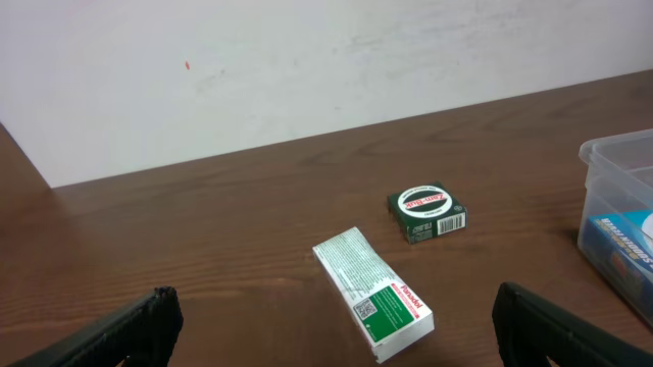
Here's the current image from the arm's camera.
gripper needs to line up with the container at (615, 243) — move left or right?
right
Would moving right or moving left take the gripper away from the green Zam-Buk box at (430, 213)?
left
